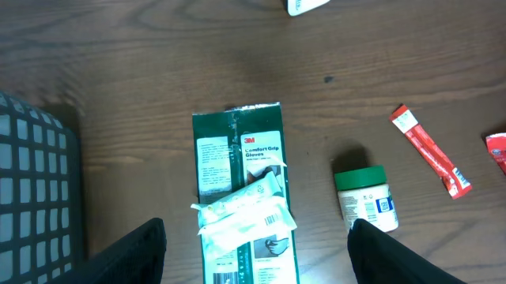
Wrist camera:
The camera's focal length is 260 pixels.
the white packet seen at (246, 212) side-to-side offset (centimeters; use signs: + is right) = -1
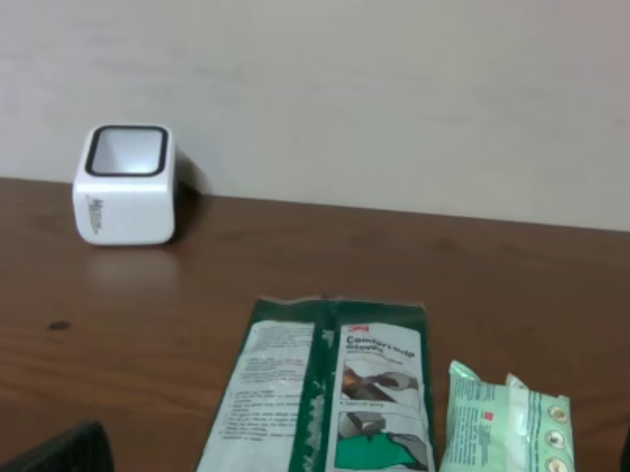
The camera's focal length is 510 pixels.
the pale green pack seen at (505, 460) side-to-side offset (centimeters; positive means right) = +8
